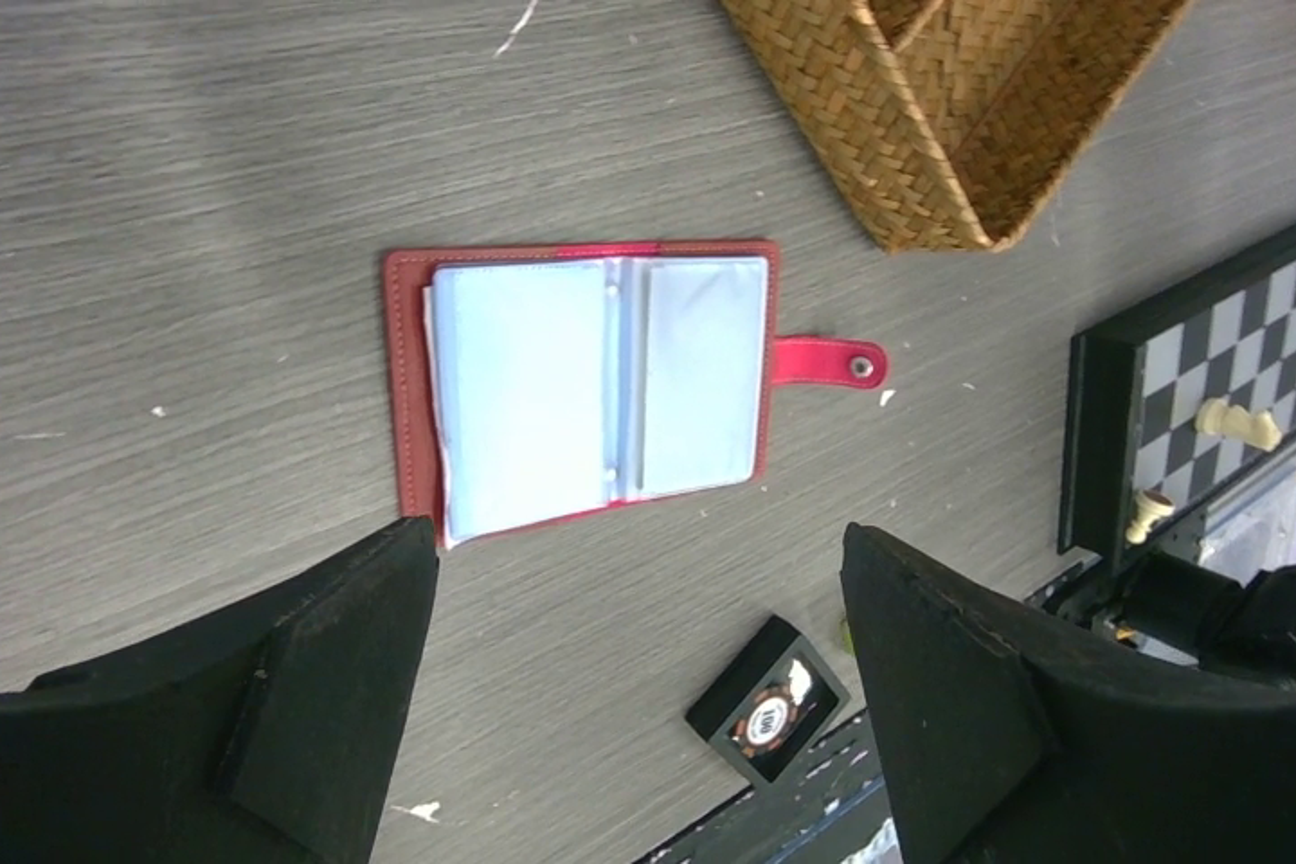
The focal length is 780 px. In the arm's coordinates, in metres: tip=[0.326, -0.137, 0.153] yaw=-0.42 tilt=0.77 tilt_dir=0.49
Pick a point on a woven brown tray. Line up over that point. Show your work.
Woven brown tray: at (949, 94)
Where the gripper would land: (432, 391)
Gap right in the image ≈ 0.244 m
Gap up in the image ≈ 0.107 m
Image right, in the arm's axes = (cos(yaw), sin(yaw)) = (cos(-0.42), sin(-0.42)) = (0.913, -0.408)
Image up, in the arm's axes = (-sin(yaw), cos(yaw)) = (0.408, 0.913)
Move = gap right × image right + gap up × image up = 0.244 × (0.913, -0.408) + 0.107 × (0.408, 0.913) = (0.266, -0.002) m
Target = tip + move = (0.326, -0.137) + (0.266, -0.002) = (0.592, -0.139) m
Distance to move = √(0.266² + (-0.002)²) = 0.266 m
Already lined up (within 0.02 m)? 0.266 ≥ 0.02, so no
